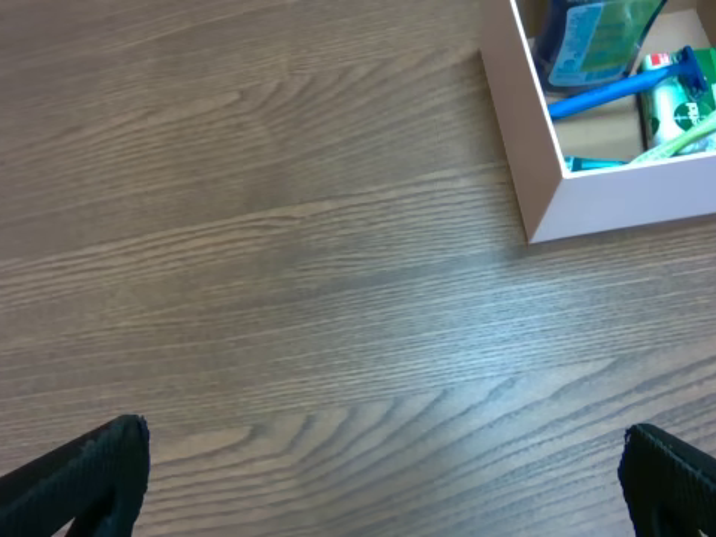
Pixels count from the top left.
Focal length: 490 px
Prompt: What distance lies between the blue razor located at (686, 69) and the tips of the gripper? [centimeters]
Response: approx. 37.3 cm

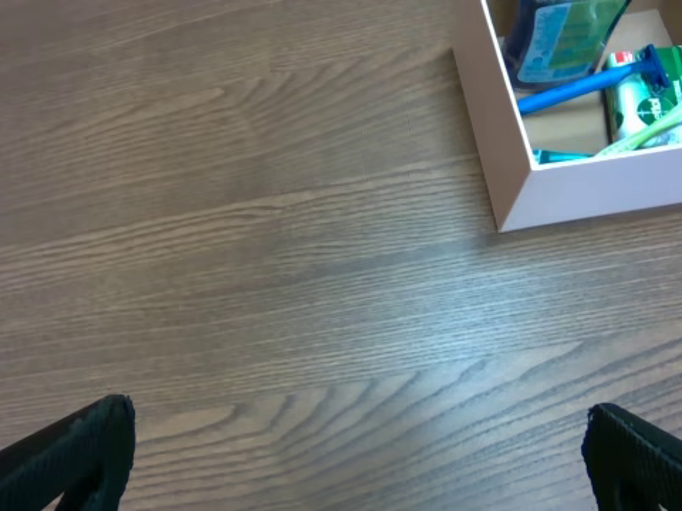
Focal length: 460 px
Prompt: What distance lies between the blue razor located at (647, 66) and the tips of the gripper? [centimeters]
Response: approx. 37.5 cm

